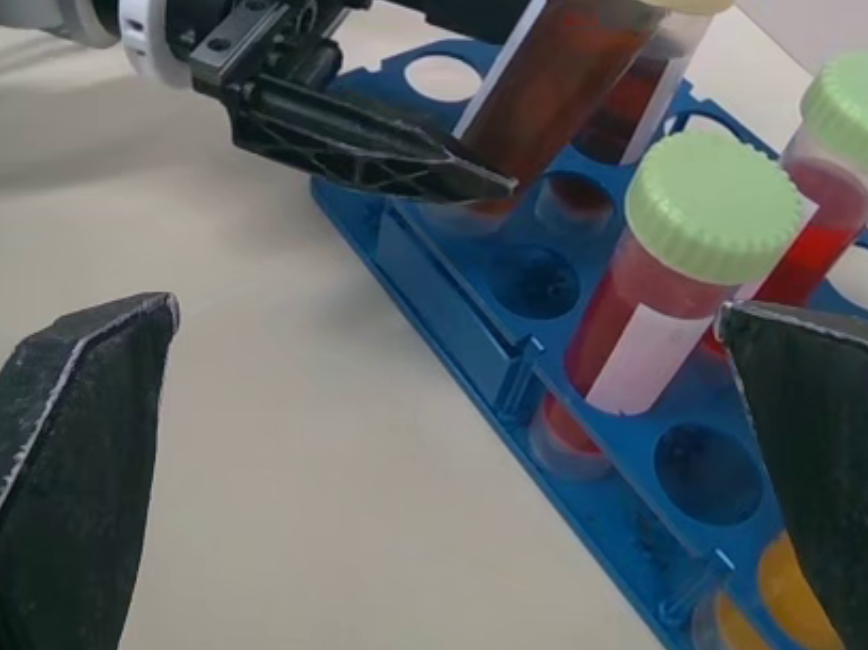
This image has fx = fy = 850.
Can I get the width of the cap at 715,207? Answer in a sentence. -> From the image, the width of the cap at 715,207 is estimated at 3.2 centimetres.
